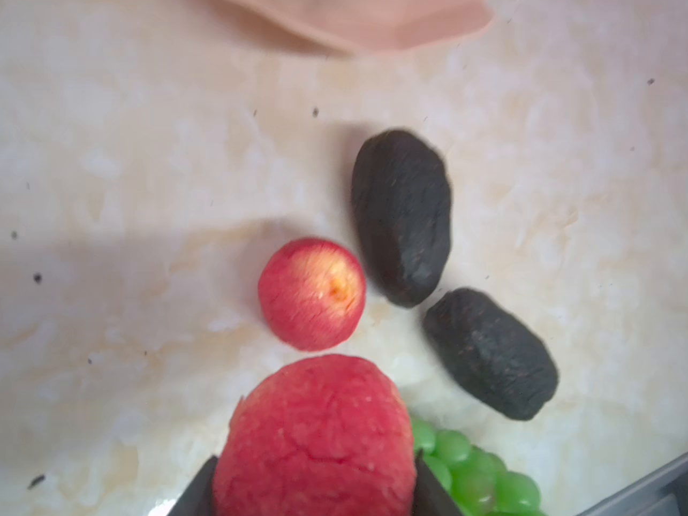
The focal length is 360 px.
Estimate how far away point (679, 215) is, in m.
0.352
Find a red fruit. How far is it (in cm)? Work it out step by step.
Pixel: (312, 487)
Edge pixels: (214, 475), (415, 475)
Size in pixels = 415 - 214 = 201 px
True size ≈ 4.4 cm
Distance = focal length × true size / size in pixels = 360 × 4.4 / 201 = 7.9 cm
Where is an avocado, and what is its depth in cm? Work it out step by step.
Pixel: (494, 358)
Edge pixels: (461, 387), (518, 320)
Size in pixels = √((518 - 461)² + (387 - 320)²) = 88 px
True size ≈ 5.0 cm
Distance = focal length × true size / size in pixels = 360 × 5.0 / 88 = 20.5 cm
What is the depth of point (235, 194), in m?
0.198
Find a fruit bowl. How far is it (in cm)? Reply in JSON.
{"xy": [366, 3], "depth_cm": 22.6}
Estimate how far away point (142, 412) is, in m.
0.170
